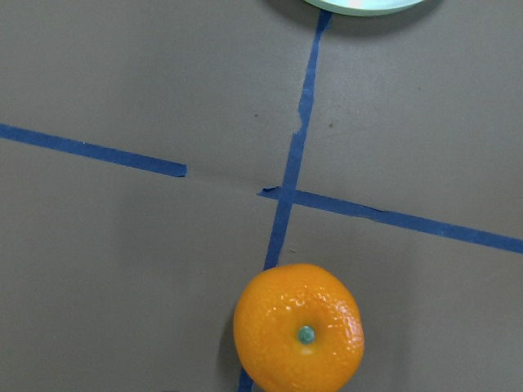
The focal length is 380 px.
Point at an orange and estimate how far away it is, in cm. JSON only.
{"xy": [298, 330], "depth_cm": 21.1}
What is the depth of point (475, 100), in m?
0.29
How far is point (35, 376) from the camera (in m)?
0.25
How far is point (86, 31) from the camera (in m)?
0.29
